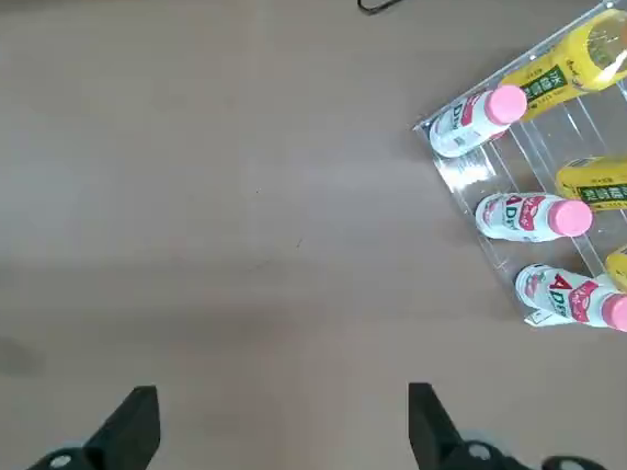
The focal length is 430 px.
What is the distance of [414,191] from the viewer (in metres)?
0.65

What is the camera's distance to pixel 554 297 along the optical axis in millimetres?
543

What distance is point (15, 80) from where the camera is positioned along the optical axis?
2.079 ft

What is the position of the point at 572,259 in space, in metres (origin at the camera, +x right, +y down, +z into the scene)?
(0.399, 0.037, 0.652)

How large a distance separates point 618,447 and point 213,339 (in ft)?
2.17

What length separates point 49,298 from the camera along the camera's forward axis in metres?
0.65

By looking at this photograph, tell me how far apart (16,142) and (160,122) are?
0.729 feet

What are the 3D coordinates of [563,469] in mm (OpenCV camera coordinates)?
(53, 50, 89)

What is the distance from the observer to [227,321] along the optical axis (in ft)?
2.15

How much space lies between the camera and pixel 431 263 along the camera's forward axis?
0.65m

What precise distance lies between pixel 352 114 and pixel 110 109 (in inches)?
14.38

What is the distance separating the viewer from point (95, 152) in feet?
2.10

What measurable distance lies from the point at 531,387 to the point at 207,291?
1.730ft

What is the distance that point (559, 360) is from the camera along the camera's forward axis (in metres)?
0.66

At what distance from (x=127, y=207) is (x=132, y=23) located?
0.28m

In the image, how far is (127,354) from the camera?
656mm

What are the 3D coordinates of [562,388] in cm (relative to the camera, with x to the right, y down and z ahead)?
(39.2, 24.2, 66.3)

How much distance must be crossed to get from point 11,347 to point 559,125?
0.90 m
